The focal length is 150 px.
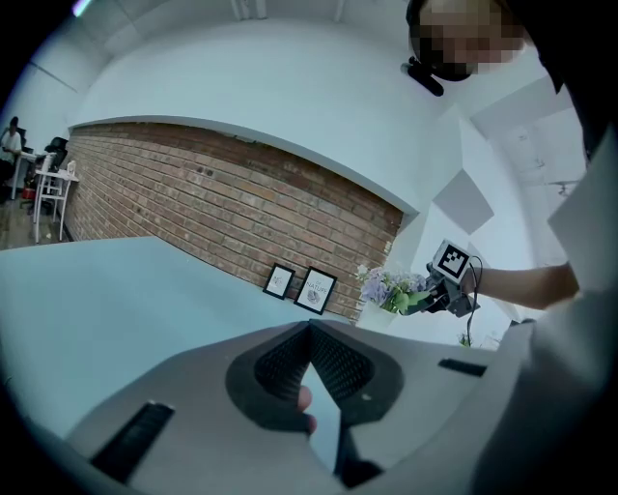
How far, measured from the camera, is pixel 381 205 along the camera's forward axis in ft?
2.450

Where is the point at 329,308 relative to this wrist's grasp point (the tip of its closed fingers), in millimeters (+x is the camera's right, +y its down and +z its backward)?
(107, 281, -658)

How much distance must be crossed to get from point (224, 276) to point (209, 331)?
0.372 meters

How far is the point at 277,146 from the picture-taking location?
1.974 ft

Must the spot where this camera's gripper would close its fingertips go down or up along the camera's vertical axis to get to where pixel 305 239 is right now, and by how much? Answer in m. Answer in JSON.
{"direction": "up", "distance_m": 0.100}

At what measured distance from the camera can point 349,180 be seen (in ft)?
2.345

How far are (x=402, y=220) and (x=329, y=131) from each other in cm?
61.4

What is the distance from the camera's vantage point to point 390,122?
570 millimetres

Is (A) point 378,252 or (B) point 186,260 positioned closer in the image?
(B) point 186,260

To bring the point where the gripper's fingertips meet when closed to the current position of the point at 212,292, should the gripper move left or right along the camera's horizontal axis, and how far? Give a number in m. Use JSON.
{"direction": "left", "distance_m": 0.371}

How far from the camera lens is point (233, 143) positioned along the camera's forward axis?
2.074 feet

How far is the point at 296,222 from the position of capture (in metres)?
0.709

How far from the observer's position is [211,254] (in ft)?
2.216

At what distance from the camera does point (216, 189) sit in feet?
2.132

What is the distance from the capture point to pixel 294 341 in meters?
0.084

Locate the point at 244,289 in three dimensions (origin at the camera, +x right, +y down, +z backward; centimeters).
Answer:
(-29.4, 18.8, -62.4)

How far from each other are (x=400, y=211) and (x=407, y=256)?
0.298 meters

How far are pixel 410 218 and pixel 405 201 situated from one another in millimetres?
132

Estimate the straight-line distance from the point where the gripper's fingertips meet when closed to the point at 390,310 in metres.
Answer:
0.289

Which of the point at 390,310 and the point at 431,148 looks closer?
the point at 390,310

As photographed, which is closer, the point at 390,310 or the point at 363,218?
the point at 390,310

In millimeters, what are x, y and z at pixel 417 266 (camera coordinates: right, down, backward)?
(505, 83, -584)

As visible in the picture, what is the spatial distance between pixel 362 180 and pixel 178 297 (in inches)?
33.50

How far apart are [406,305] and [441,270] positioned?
110 millimetres

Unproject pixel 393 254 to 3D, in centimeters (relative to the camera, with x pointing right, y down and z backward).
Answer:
(46.5, 3.4, -73.6)
